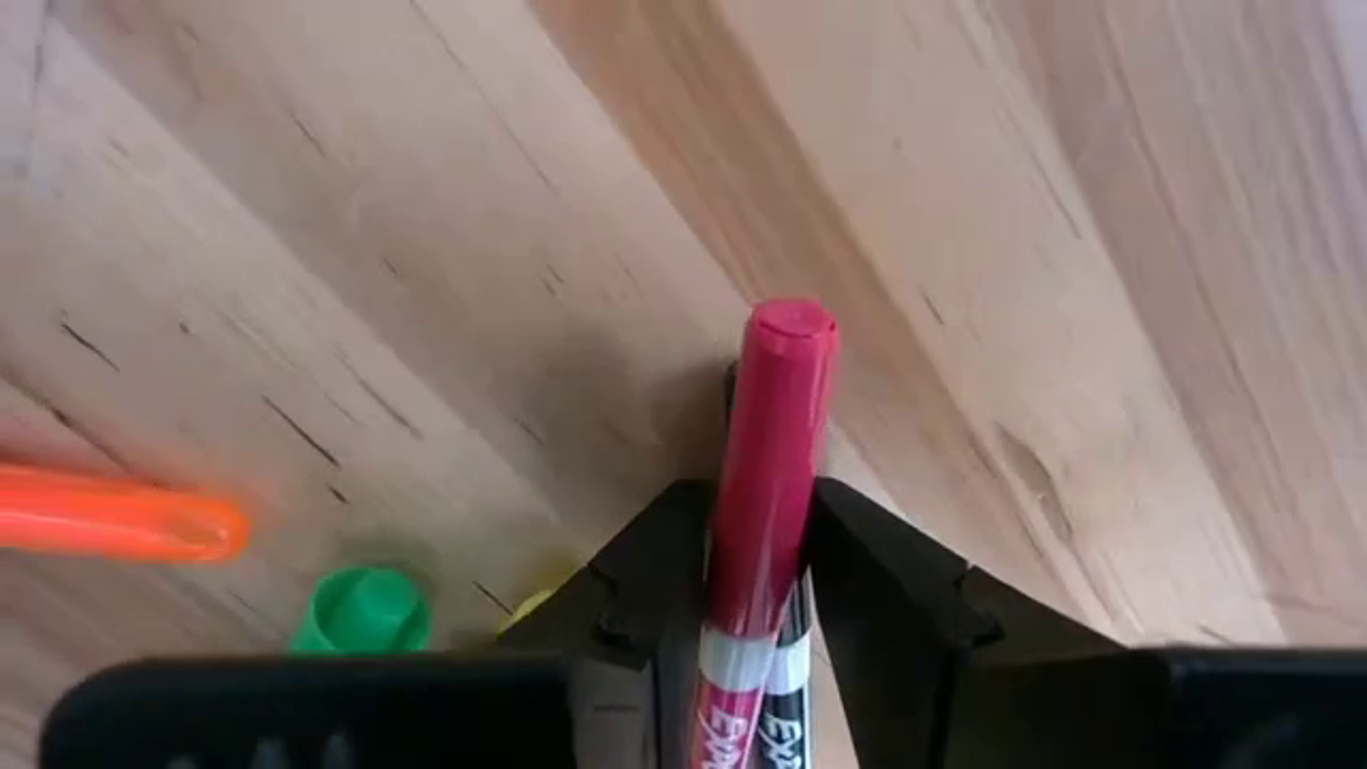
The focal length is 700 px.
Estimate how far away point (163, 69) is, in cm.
8.2
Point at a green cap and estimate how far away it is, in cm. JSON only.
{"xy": [359, 609], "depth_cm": 10.8}
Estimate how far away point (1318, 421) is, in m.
0.11
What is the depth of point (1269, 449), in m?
0.11
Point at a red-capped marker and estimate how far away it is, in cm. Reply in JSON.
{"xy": [780, 406], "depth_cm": 8.2}
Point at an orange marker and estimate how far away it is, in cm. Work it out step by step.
Pixel: (107, 513)
Endpoints: (117, 557), (127, 479)
Size in the image = √((127 − 117)² + (557 − 479)²) = 79 px
Physical size ≈ 1.1 cm
Depth = focal length × physical size / size in the image = 700 × 1.1 / 79 = 9.7 cm
